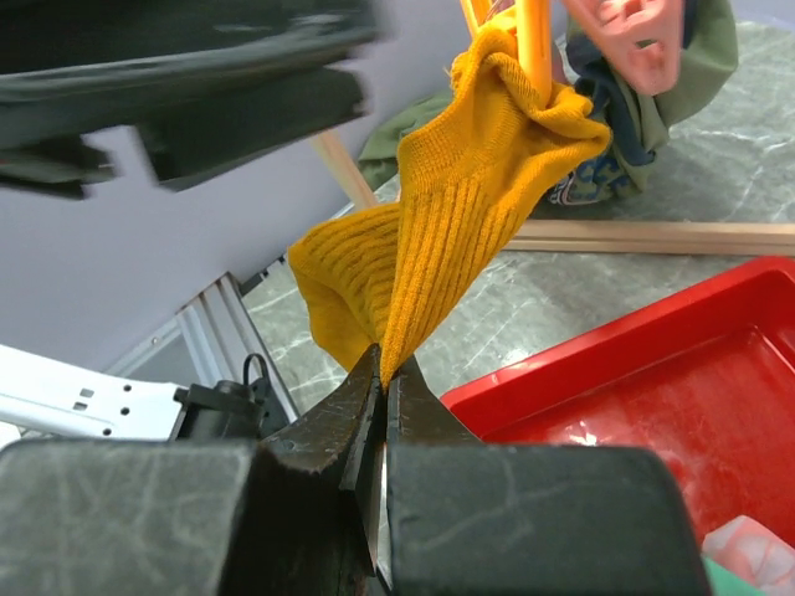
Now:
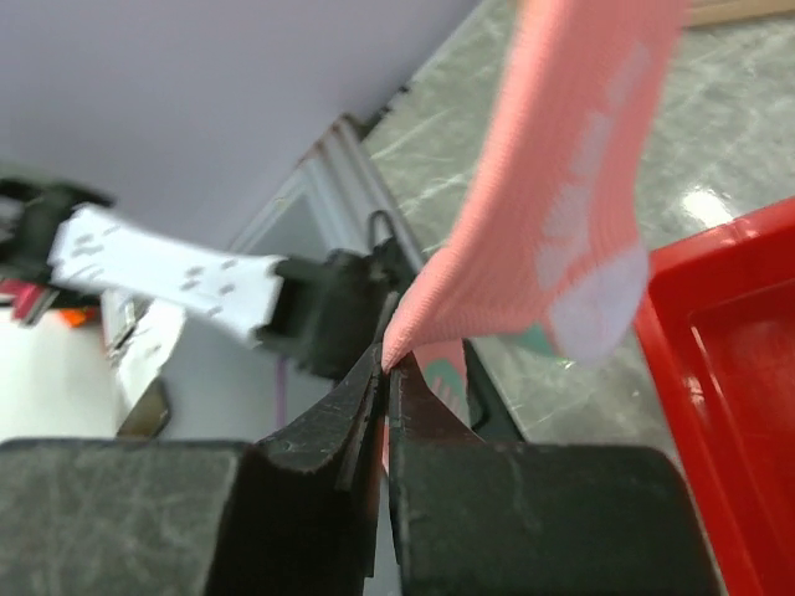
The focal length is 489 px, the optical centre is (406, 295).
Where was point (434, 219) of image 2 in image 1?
[300, 364]
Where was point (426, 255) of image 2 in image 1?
[291, 394]
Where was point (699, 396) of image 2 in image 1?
hidden
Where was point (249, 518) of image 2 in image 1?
on the gripper
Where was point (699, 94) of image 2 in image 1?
[485, 291]
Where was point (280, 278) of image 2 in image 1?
[179, 403]
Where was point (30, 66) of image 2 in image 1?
out of view
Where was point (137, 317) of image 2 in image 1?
out of view
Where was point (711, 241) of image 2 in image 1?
[483, 384]
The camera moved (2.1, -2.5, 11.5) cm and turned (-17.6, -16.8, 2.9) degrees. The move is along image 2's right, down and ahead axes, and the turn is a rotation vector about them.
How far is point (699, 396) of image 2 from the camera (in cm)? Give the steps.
Same point in image 1: hidden, so can't triangulate
Depth ≈ 27.8 cm
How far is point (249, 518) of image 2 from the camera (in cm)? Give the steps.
Same point in image 1: it moves with the camera, so can't triangulate
Depth ≈ 3.4 cm
